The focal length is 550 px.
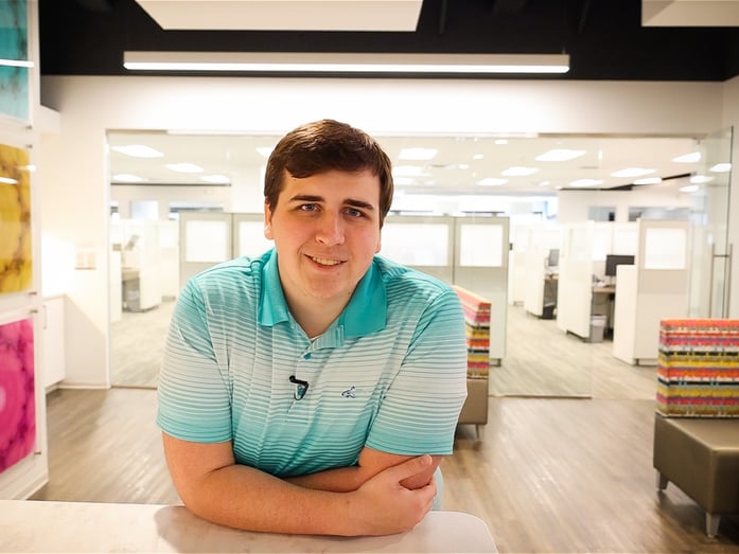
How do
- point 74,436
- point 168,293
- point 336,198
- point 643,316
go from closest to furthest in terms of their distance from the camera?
1. point 336,198
2. point 74,436
3. point 168,293
4. point 643,316

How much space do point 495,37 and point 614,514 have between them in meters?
4.25

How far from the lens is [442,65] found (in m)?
4.69

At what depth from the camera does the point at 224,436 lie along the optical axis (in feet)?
3.51

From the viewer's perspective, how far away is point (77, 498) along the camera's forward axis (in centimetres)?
311

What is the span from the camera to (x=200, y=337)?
3.48ft

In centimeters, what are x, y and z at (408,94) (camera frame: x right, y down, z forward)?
(38, -178, 536)

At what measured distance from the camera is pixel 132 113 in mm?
5308

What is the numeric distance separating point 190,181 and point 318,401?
536cm

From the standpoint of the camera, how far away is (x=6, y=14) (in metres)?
2.85

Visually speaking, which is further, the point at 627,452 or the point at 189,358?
the point at 627,452

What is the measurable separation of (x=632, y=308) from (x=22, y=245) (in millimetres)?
6489

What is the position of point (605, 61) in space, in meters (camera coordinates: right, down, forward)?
(2.27, -2.08, 5.42)

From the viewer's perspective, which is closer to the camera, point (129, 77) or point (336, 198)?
point (336, 198)

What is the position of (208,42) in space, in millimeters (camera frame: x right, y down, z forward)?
(-1580, -2294, 5280)

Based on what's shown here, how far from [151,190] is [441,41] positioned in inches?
132

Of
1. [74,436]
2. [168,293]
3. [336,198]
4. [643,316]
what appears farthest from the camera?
[643,316]

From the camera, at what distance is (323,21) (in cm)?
416

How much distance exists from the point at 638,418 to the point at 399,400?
4.65 meters

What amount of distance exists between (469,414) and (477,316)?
777 millimetres

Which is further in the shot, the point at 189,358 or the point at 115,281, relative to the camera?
the point at 115,281

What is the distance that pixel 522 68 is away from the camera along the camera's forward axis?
474 centimetres

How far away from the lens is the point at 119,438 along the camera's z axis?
4107 mm
